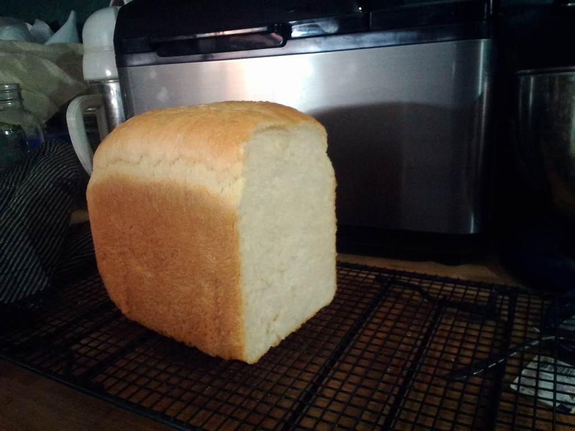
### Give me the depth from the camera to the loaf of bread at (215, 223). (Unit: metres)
0.387 m

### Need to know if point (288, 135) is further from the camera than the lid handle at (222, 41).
no

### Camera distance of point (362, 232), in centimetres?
53.4 cm

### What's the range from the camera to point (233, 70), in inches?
21.3 in

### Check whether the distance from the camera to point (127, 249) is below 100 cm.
yes

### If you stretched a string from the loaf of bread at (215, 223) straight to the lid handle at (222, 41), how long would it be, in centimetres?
21.8 cm

